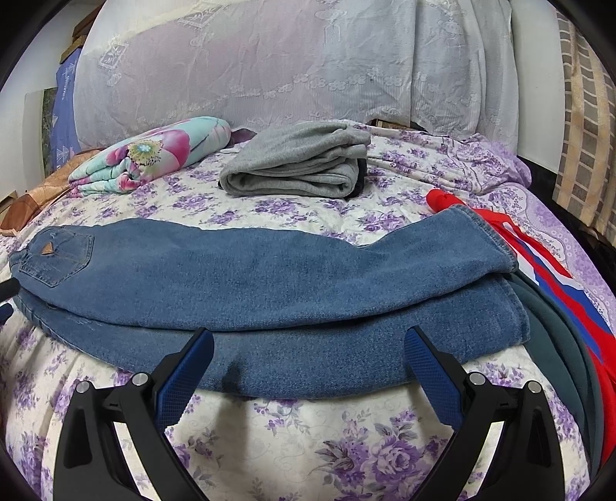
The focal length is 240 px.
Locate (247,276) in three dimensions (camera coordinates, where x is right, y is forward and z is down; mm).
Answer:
(-50, 184, 11)

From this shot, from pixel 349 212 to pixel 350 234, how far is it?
6.6 cm

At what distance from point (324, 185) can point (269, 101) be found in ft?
1.61

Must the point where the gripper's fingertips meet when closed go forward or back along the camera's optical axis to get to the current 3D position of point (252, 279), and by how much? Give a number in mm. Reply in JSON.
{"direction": "forward", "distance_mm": 53}

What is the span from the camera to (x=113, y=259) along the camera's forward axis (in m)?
0.19

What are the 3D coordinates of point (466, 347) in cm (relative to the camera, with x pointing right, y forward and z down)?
(10.9, 13.2, 5.9)

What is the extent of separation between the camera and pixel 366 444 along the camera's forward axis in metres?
0.10

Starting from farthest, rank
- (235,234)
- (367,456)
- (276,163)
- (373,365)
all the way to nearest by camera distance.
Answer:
(276,163) > (235,234) > (373,365) > (367,456)

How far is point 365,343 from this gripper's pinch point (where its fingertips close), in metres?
0.04

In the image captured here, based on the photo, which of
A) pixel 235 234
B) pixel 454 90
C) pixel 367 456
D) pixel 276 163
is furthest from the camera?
pixel 454 90

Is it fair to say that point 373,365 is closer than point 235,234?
Yes

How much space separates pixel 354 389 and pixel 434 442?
65 mm

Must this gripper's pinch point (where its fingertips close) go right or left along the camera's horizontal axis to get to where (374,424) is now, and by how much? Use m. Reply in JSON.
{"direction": "right", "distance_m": 0.037}

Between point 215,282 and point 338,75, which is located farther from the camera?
point 338,75

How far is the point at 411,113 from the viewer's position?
22.04 inches

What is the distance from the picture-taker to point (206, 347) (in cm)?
10.4

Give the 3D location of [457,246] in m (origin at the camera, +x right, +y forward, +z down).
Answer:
(0.138, 0.190, -0.016)

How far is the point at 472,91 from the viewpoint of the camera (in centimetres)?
47.2

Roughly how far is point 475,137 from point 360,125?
1.312 feet

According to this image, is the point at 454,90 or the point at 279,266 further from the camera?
the point at 454,90

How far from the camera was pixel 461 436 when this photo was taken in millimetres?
40

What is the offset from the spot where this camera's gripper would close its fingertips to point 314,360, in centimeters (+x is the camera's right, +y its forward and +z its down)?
(0.2, 0.4, 2.2)

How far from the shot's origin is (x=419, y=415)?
0.11 meters

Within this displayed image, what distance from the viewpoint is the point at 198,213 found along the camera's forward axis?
0.33 metres

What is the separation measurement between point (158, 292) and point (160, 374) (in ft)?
0.39

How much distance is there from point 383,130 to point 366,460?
0.69m

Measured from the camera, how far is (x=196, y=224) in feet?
0.97
